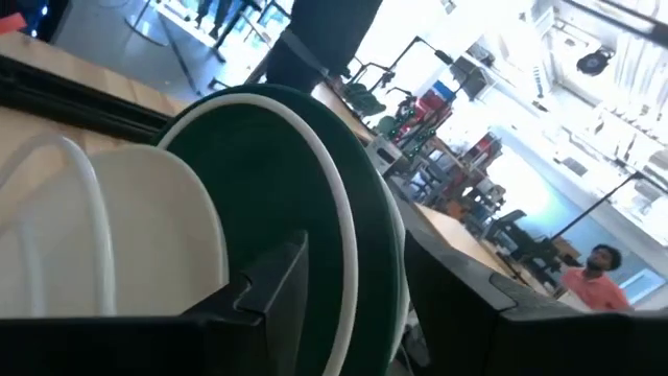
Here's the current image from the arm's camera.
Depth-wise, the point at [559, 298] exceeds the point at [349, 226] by 6.5 feet.
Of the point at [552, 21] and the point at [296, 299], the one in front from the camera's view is the point at [296, 299].
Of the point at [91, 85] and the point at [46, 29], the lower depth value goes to the point at [91, 85].
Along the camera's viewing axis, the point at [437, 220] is 6.0 feet out.
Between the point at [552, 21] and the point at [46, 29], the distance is 15.9 feet.
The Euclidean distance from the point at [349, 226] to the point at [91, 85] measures 1.7 feet.
